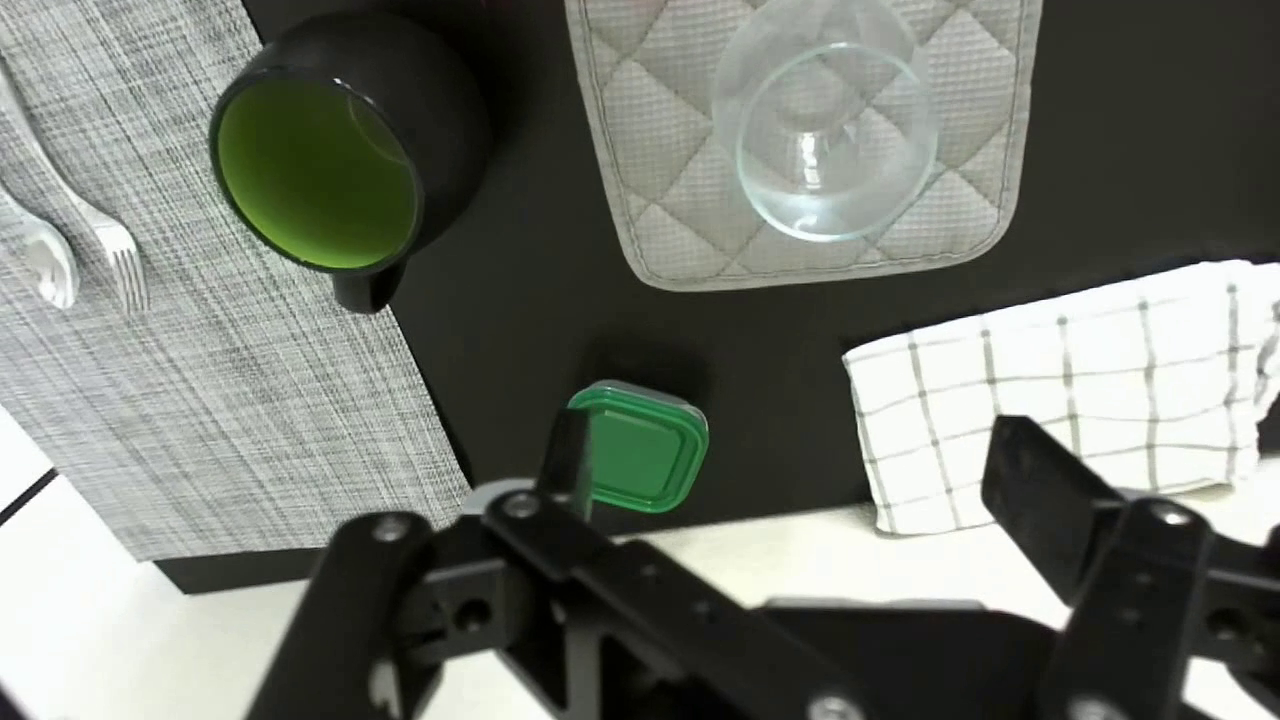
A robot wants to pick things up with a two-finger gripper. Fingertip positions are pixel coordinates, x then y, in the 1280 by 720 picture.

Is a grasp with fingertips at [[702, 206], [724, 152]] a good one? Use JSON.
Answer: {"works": false, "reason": "misses"}

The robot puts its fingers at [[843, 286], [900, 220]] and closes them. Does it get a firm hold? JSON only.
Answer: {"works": false, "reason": "slips"}

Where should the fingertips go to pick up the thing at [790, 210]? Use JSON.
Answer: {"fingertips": [[773, 242], [808, 188]]}

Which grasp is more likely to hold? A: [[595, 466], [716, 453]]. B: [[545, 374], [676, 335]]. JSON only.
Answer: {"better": "A", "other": "slips"}

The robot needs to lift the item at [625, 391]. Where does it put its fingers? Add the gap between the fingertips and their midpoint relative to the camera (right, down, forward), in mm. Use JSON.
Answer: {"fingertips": [[591, 434], [725, 423]], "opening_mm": 90, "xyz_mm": [8, 44, 483]}

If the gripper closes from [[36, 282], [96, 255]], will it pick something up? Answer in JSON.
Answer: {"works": true}

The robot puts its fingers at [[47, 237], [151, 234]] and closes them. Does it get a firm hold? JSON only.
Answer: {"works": false, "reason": "slips"}

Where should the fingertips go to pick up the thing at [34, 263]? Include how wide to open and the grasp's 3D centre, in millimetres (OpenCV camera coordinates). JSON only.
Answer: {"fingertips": [[11, 274], [119, 272]], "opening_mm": 76, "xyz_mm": [-366, -57, 464]}

